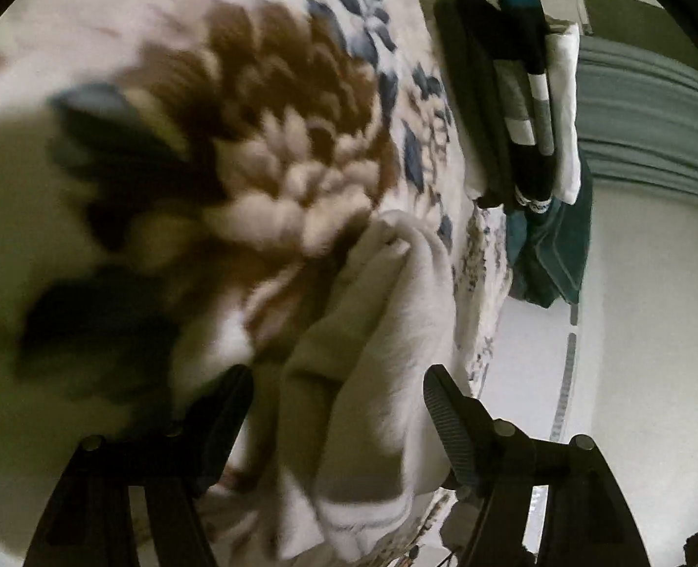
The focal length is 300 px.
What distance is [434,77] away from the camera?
21.0 centimetres

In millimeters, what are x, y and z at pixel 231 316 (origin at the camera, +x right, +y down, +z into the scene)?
(-35, 10, 85)

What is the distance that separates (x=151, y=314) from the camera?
62mm

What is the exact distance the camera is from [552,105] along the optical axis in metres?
0.212

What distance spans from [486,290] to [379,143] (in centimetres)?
49.2

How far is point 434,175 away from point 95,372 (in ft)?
0.799

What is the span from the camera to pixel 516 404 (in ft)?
2.705

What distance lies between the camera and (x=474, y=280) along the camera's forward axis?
42.8 cm

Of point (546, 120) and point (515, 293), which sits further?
point (515, 293)

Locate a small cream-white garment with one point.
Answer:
(373, 338)

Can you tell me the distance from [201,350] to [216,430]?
0.023m

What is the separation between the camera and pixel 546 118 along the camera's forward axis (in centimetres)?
21.8

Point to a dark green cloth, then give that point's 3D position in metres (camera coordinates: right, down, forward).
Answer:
(553, 255), at (0.623, -0.086, 0.745)

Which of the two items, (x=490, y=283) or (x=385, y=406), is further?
(x=490, y=283)

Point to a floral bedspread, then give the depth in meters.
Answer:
(261, 127), 0.081 meters

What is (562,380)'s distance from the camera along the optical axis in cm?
80.3

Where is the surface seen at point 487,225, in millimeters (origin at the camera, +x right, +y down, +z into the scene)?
(253, -105, 492)

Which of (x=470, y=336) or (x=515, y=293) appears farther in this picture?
(x=515, y=293)

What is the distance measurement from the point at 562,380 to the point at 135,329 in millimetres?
1144

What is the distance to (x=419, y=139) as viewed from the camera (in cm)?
19.1
